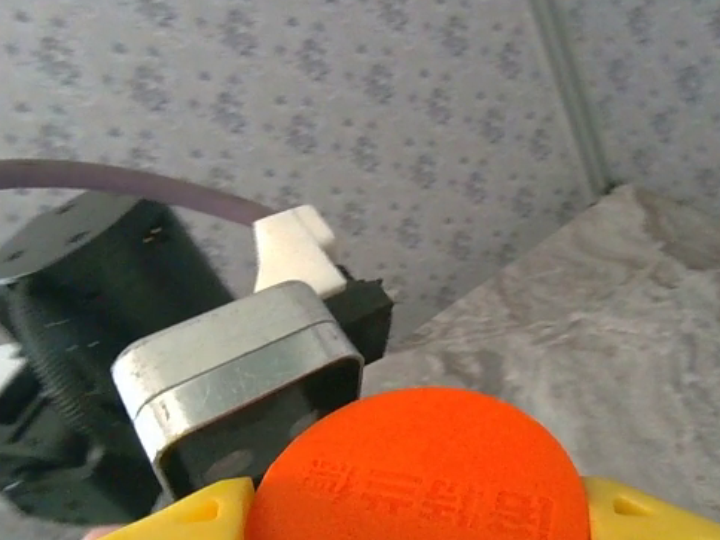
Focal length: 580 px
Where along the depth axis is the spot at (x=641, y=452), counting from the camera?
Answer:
19 inches.
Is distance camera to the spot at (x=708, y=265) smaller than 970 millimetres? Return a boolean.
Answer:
True
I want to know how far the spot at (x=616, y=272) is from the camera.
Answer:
27 inches.
